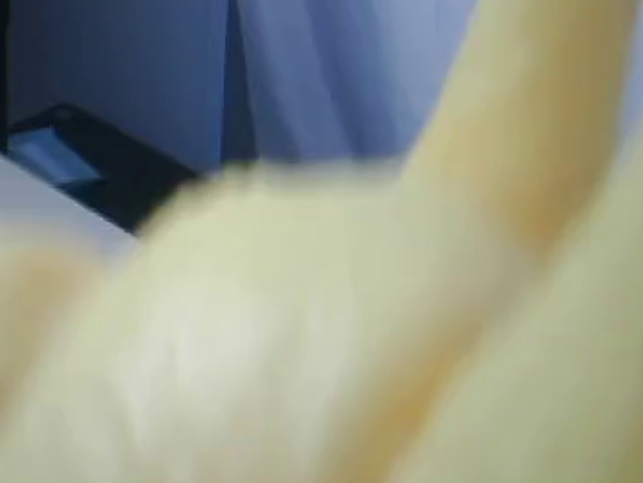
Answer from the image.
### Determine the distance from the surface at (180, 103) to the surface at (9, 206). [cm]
about 42.7 cm

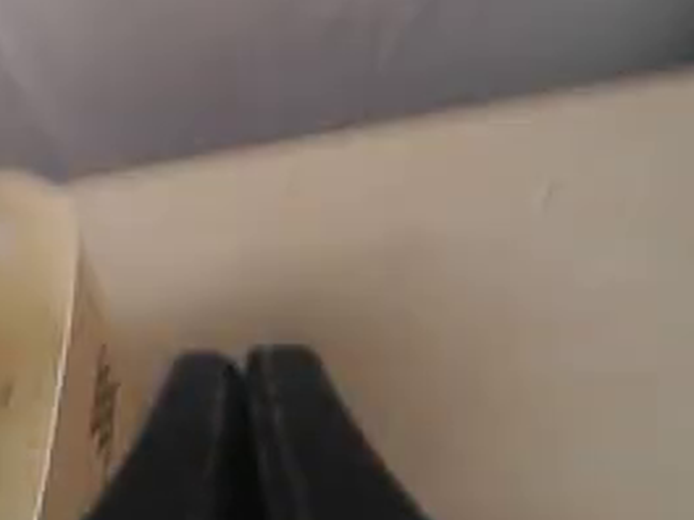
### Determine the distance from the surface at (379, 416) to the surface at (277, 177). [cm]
about 18.6 cm

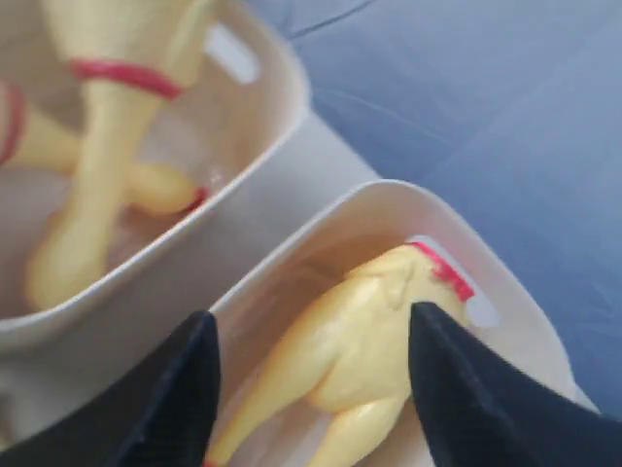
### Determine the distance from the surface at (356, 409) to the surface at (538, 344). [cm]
about 12.0 cm

